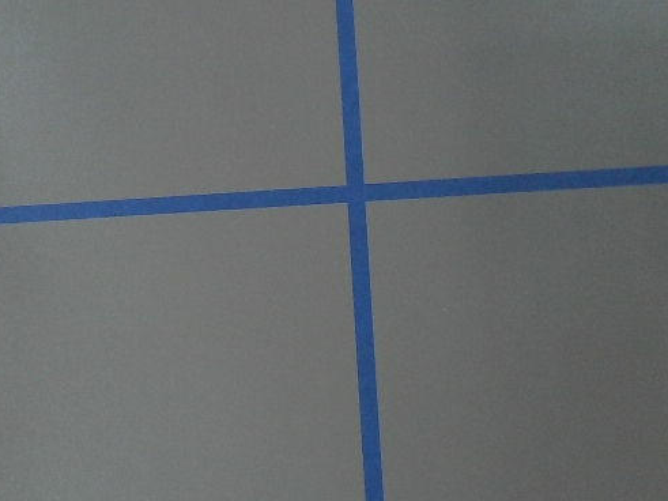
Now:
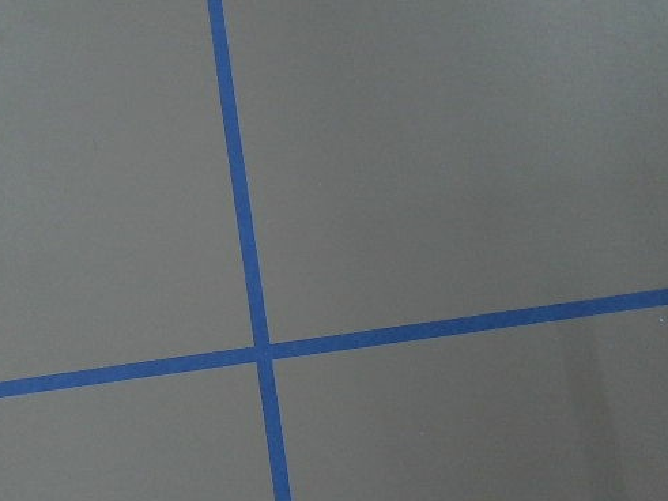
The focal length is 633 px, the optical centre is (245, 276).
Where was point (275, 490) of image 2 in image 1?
[357, 340]
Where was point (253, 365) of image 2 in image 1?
[344, 206]
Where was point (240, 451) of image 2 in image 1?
[322, 296]
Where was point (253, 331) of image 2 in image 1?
[347, 170]
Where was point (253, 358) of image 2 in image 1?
[344, 198]
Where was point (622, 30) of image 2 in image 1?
out of view
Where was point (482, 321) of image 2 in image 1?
[604, 177]
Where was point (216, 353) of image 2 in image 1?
[305, 190]
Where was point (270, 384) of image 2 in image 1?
[360, 228]
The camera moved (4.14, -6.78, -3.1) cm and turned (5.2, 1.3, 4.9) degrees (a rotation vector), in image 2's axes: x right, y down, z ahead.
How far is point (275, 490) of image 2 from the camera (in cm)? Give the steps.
Match in image 1: (357, 340)
Lens distortion: small
Corrected for the turn = (357, 340) rotated by (-5.2, -1.3, -4.9) degrees = (351, 389)
Shift in y = 389 - 490 = -101 px
Pixels from centre = 389 - 276 = 113 px
Depth = (focal length × move down - pixels from centre × move ahead) / shift = (633 × (-6.78) - 113 × (-3.1)) / (-101) = (-4291.74 - (-350.3)) / (-101) = -3941.44 / (-101) = 39.0 cm
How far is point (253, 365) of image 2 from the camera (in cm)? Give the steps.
Match in image 1: (344, 206)
Lens distortion: small
Corrected for the turn = (344, 206) rotated by (-5.2, -1.3, -4.9) degrees = (325, 256)
Shift in y = 256 - 365 = -109 px
Pixels from centre = 256 - 276 = -20 px
Depth = (focal length × move down - pixels from centre × move ahead) / shift = (633 × (-6.78) - (-20) × (-3.1)) / (-109) = (-4291.74 - 62) / (-109) = -4353.74 / (-109) = 39.9 cm
